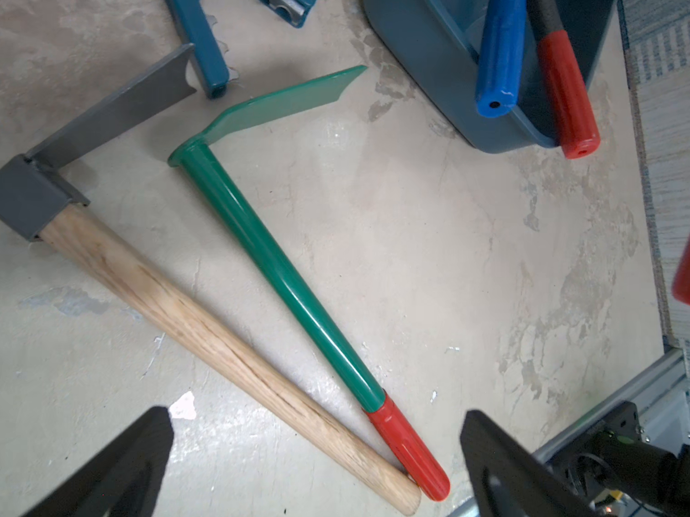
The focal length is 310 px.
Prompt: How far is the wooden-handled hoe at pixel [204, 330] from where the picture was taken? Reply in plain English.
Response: About 18.4 cm.

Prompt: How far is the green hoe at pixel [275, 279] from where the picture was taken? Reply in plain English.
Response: About 21.1 cm.

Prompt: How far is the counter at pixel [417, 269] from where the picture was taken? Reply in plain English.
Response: About 30.4 cm.

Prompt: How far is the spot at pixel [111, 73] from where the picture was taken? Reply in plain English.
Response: About 18.2 cm.

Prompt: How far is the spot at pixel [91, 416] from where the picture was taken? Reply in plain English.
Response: About 17.2 cm.

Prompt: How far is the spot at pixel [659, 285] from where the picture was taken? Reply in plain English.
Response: About 57.3 cm.

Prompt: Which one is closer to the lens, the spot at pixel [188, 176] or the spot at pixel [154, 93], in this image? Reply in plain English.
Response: The spot at pixel [154, 93] is the nearer one.

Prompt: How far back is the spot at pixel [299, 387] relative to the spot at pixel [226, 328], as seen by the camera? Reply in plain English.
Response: 4.4 cm, approximately.

